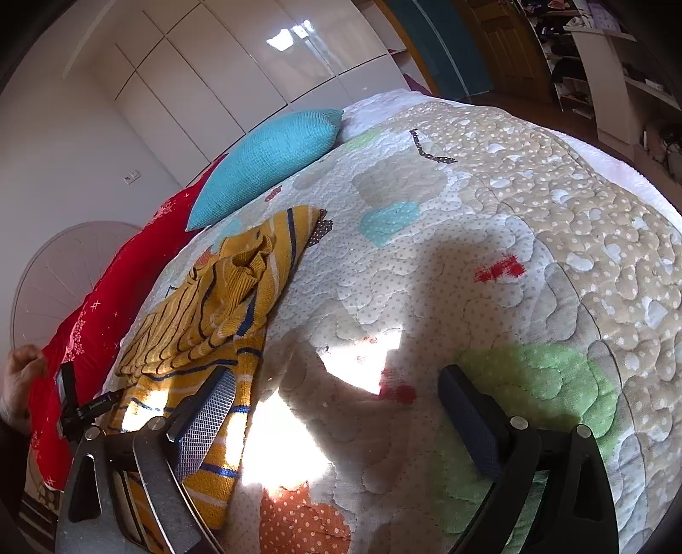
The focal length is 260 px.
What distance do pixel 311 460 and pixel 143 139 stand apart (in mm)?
2760

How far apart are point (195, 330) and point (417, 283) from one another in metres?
0.198

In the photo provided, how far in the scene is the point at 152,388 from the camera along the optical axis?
0.227 m

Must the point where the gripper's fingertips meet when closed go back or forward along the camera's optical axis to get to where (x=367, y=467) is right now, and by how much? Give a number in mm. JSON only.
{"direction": "back", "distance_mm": 38}

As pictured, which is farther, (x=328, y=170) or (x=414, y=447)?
(x=328, y=170)

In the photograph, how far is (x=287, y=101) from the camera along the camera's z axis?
152.9 cm

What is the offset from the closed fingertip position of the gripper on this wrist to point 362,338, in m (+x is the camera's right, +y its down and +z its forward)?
(0.013, -0.012, 0.010)

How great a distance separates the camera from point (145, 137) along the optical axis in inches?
62.35

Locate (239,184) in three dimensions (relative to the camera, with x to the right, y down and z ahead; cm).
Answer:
(-21.1, -23.6, 50.4)

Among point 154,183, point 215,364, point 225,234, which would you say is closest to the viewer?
point 215,364

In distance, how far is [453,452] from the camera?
79mm

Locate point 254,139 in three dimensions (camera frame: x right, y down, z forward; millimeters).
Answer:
(-179, -333, 477)

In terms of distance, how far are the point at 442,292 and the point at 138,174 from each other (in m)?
2.472

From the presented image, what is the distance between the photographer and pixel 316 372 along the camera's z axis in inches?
5.57

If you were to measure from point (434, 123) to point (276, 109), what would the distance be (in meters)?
1.864

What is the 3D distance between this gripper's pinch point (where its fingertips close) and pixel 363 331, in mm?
24

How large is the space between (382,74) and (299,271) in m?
1.962

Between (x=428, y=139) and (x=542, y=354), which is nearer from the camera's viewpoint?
(x=542, y=354)

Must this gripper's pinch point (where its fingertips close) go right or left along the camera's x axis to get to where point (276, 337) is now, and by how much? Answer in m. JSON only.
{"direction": "left", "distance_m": 0.044}

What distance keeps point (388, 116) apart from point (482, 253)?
0.553 m

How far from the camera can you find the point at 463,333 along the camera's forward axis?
0.354 ft

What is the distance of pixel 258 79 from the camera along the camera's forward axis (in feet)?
4.532

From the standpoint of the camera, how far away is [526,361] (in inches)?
3.24

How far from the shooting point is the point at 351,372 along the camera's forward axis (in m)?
0.129

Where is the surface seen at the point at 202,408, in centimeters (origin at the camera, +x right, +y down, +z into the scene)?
(-5.0, 4.3, 8.1)

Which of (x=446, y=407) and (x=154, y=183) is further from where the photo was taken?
(x=154, y=183)

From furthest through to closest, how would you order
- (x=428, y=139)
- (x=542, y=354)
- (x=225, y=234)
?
(x=225, y=234) → (x=428, y=139) → (x=542, y=354)
